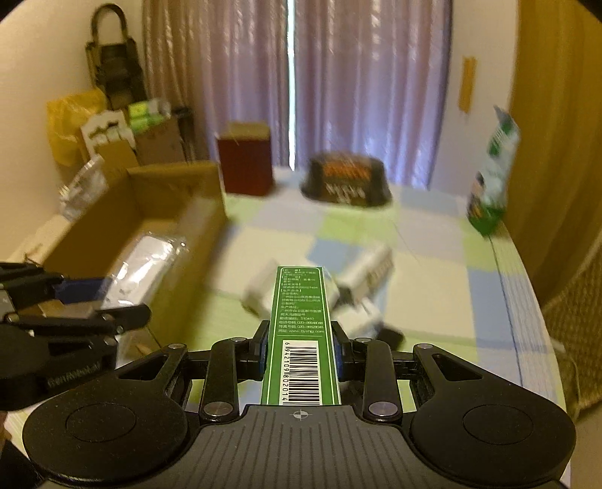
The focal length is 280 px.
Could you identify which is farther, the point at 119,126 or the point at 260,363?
the point at 119,126

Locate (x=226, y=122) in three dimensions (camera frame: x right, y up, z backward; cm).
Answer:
(-45.5, 85.3, -155.0)

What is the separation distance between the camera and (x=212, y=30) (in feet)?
3.809

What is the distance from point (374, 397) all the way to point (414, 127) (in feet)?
5.065

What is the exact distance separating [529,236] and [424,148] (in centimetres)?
86.6

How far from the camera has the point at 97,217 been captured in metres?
0.406

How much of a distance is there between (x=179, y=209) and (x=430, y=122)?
1.306 metres

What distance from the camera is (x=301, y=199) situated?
2.059 feet

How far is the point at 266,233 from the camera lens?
0.532 meters

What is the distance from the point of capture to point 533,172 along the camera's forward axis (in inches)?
21.22

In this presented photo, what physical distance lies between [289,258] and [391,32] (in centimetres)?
132.2

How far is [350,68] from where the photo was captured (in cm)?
120.6

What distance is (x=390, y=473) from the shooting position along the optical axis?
1.49 inches

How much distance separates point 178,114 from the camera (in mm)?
1498

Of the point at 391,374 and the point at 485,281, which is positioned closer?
the point at 391,374

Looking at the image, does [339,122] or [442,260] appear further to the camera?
[339,122]

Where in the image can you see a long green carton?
[301, 331]

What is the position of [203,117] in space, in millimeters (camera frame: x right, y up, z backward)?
(-620, 918, -1571)
